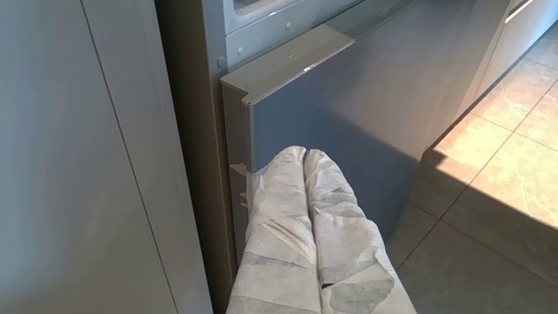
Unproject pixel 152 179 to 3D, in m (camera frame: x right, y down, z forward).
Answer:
(-0.150, 0.026, 0.501)

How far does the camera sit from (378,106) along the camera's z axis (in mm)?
703

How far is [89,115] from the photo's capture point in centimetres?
39.1

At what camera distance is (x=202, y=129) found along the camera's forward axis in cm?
51.4

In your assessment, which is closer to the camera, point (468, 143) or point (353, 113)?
point (353, 113)

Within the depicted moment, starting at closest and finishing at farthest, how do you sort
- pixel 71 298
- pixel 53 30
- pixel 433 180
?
pixel 53 30
pixel 71 298
pixel 433 180

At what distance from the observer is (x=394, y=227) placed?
1.27 metres

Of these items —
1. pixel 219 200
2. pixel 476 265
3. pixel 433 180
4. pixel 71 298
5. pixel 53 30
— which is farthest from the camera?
pixel 433 180

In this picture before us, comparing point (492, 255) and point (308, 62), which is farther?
point (492, 255)

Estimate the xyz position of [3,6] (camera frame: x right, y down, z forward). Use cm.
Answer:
(-19.0, -10.3, 29.6)

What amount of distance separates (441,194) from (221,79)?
1.19 m

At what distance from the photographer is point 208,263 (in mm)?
727

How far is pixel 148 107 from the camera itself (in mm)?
445

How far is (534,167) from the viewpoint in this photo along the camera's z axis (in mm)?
1576

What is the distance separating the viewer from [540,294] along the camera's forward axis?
1184mm

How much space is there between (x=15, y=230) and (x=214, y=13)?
0.917 ft

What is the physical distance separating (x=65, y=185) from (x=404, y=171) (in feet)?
2.66

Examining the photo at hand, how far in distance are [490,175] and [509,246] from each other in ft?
1.02

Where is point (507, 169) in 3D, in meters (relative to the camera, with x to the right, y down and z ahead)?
(0.817, 0.045, 1.567)

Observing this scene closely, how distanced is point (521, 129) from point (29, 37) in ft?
5.98

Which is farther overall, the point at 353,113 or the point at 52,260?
the point at 353,113

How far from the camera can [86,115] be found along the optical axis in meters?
0.39

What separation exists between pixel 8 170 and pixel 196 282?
0.41 meters
